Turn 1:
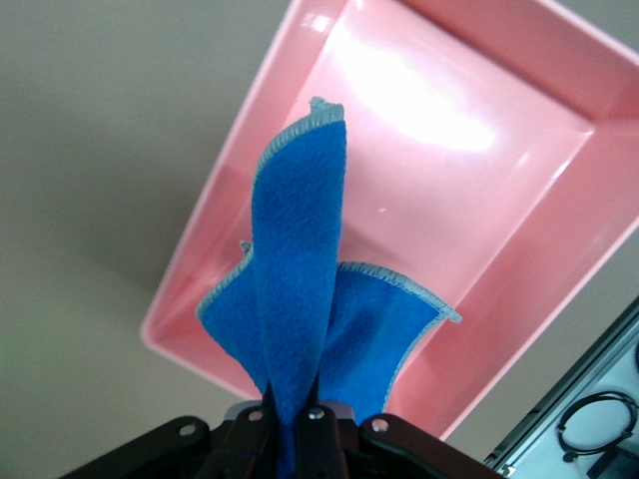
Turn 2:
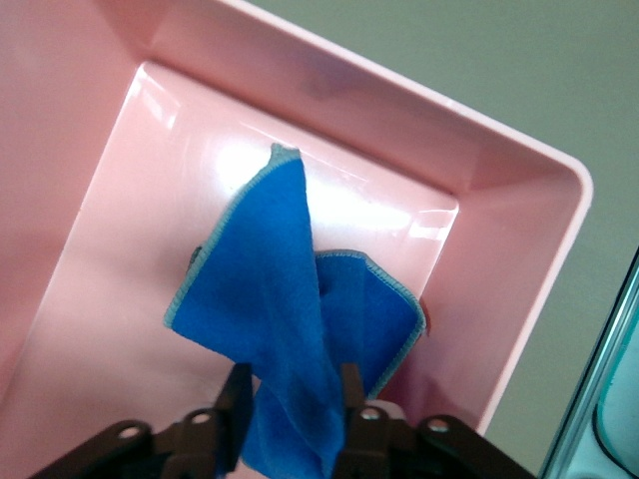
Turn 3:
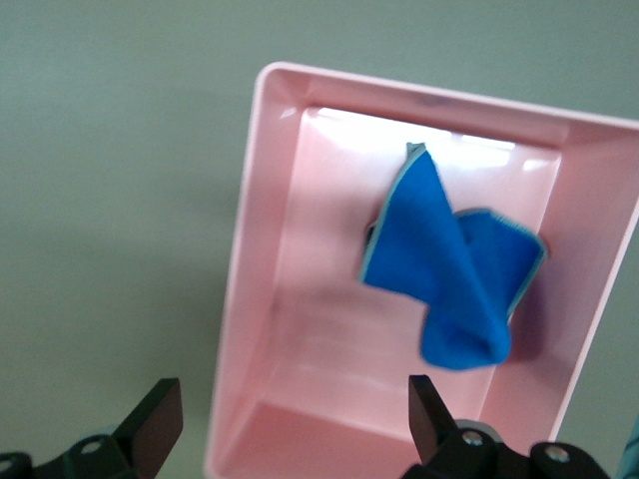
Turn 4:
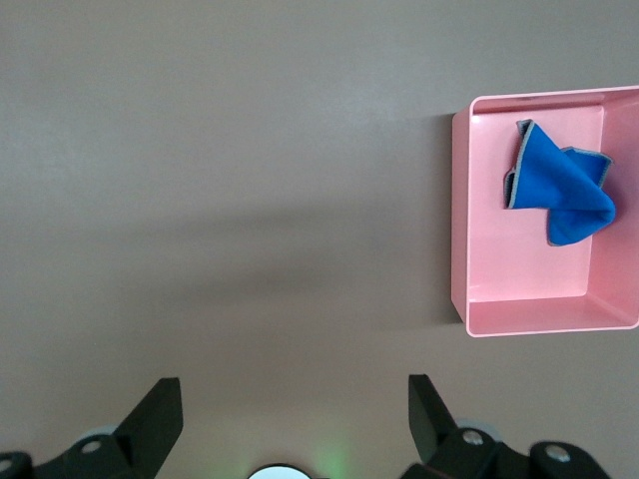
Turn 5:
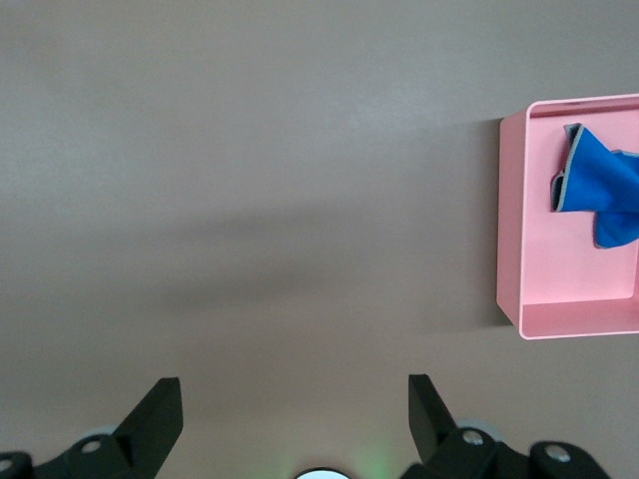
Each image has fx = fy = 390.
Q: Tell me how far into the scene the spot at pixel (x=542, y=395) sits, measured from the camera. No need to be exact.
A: 670 millimetres.
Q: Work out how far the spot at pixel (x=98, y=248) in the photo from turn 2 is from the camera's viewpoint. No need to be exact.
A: 237 millimetres.
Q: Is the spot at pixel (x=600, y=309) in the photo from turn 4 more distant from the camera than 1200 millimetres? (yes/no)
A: No.
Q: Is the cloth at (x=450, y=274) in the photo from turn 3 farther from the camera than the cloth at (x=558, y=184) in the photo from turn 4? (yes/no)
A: No.
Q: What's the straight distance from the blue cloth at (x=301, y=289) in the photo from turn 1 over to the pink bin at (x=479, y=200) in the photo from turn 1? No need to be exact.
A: 250 millimetres.
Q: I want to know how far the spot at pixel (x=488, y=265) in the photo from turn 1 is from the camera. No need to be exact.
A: 349 millimetres.
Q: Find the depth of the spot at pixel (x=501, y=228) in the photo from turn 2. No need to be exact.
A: 196 millimetres.
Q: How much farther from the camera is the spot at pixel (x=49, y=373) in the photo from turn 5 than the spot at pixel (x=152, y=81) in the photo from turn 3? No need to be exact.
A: 334 millimetres.
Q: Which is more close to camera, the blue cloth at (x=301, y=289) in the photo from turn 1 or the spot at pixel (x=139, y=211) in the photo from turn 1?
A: The blue cloth at (x=301, y=289) in the photo from turn 1.
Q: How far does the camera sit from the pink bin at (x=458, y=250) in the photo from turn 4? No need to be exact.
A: 563 millimetres.
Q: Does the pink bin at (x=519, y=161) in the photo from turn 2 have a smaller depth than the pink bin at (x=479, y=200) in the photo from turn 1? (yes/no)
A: Yes.
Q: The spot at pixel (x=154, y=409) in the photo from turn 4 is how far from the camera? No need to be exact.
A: 125 millimetres.
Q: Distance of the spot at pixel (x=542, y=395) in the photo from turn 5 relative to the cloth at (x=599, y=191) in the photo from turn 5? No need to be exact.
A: 362 millimetres.
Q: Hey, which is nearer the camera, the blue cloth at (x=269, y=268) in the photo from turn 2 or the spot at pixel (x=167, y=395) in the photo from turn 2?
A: The blue cloth at (x=269, y=268) in the photo from turn 2.
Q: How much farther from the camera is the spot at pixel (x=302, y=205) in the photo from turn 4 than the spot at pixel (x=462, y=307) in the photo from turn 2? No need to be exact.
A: 397 millimetres.
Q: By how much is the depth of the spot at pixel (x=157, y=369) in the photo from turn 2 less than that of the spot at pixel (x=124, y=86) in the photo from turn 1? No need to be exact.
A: 89 millimetres.
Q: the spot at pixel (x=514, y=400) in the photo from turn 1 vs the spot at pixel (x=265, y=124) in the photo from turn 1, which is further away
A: The spot at pixel (x=514, y=400) in the photo from turn 1.
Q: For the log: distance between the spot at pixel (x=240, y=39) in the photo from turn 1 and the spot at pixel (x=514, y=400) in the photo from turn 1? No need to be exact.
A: 426 millimetres.
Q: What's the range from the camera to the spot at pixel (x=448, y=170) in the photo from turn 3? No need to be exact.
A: 332 millimetres.
